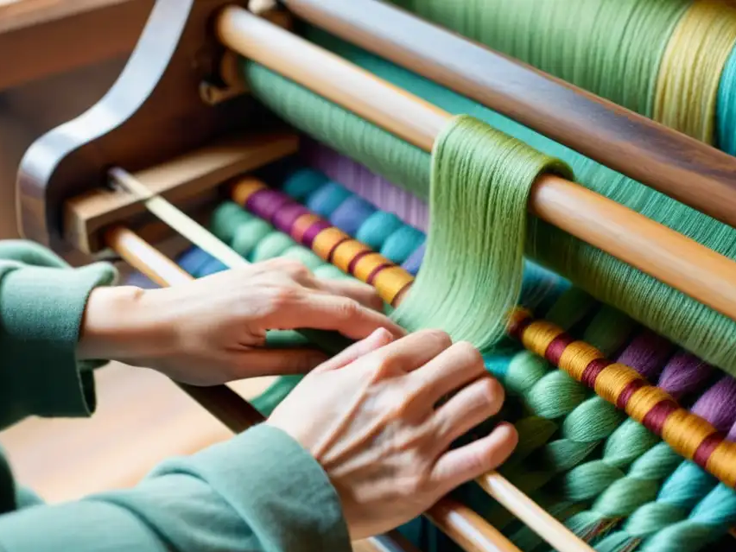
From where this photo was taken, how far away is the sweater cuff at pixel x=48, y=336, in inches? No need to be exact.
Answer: 43 in
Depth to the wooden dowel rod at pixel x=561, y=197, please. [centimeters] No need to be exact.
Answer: 102 cm
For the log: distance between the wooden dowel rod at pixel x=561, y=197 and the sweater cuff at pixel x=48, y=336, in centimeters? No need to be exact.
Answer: 37 cm
